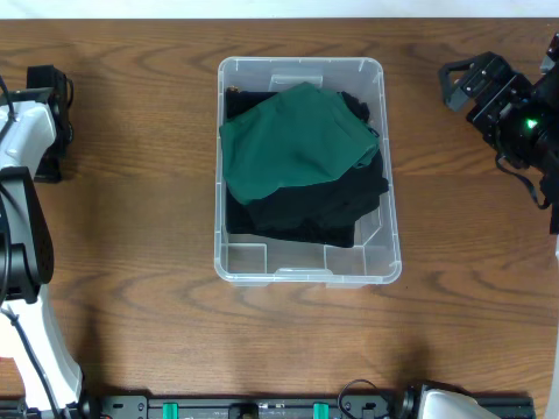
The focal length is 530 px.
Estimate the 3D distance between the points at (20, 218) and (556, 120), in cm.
52.6
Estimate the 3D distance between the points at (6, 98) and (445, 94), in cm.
53.7
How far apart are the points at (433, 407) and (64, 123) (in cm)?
60.5
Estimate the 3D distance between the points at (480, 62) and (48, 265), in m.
0.503
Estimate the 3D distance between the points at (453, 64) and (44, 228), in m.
0.494
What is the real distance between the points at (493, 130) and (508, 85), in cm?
4.9
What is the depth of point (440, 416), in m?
0.632
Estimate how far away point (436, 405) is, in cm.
64.8
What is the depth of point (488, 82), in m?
0.551
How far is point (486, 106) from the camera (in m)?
0.543
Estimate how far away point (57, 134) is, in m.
0.717
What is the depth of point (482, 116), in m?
0.548
